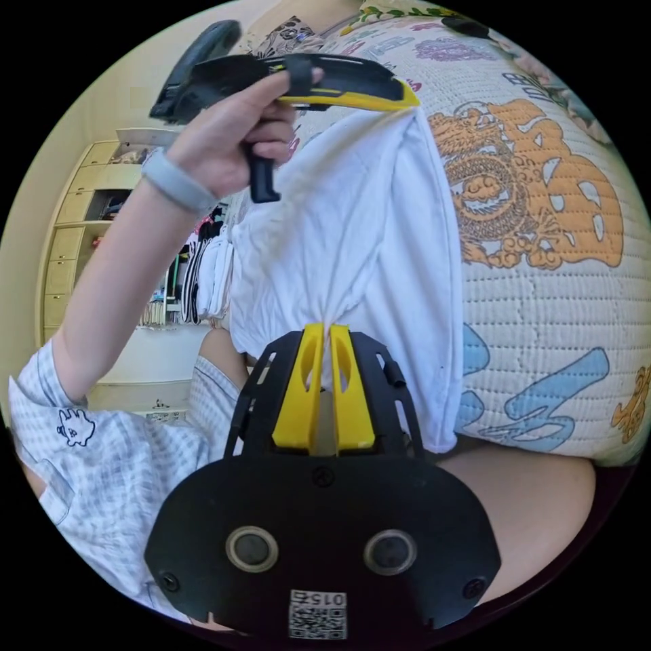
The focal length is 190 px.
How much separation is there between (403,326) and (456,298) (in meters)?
0.04

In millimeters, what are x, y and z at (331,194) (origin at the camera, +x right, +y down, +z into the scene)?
(9, -154, 182)

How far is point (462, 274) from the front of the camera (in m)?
0.10

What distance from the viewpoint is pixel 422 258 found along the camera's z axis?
0.380 ft

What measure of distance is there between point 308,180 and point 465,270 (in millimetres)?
239

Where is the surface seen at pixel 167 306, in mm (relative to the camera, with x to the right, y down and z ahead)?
(-1910, -306, 1861)

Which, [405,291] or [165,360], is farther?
[165,360]

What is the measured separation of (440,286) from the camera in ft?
0.35

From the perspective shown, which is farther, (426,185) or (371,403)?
(426,185)

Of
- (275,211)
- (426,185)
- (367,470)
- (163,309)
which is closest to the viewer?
(367,470)

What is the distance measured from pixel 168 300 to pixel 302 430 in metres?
2.65

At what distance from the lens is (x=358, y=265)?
0.15 metres

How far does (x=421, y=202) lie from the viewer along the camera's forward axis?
11.2 cm

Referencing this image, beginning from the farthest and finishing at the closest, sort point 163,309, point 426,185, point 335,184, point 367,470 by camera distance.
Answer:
point 163,309, point 335,184, point 426,185, point 367,470

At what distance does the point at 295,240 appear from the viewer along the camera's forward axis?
236mm

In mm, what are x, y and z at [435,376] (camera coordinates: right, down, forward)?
(76, 30, 112)

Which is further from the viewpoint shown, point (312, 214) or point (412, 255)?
point (312, 214)

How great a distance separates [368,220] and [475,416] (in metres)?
0.17

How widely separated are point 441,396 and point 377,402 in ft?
0.23

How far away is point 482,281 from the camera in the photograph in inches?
3.47

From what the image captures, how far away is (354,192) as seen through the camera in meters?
0.16

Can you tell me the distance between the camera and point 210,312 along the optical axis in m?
0.52

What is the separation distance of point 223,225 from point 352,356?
863mm
